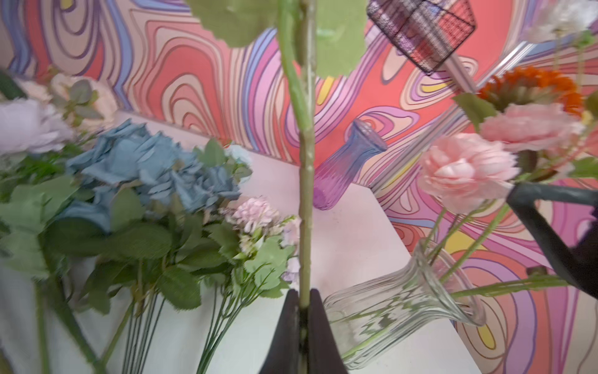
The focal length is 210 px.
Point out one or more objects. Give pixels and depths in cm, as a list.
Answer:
- purple vase (343, 174): 51.6 cm

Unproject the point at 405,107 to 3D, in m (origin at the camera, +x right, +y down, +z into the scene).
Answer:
(0.338, -0.230, 0.679)

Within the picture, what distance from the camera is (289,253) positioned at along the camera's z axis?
290mm

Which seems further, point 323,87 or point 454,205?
point 323,87

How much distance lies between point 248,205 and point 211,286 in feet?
0.489

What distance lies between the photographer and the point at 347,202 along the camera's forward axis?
0.684 meters

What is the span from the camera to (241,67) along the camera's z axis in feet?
1.507

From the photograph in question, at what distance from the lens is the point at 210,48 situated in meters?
0.418

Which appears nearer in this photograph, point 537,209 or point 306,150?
point 306,150

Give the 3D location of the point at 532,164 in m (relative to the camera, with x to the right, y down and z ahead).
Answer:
(0.216, -0.017, 0.194)

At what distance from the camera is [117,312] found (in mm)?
227

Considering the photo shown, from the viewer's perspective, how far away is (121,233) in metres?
0.196

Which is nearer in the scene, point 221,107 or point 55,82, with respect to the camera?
point 55,82

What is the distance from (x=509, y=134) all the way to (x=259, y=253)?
0.874 feet

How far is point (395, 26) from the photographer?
47.2 cm

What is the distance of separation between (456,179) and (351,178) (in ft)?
1.093

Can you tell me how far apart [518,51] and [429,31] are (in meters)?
0.361

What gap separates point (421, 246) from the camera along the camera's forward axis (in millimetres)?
252
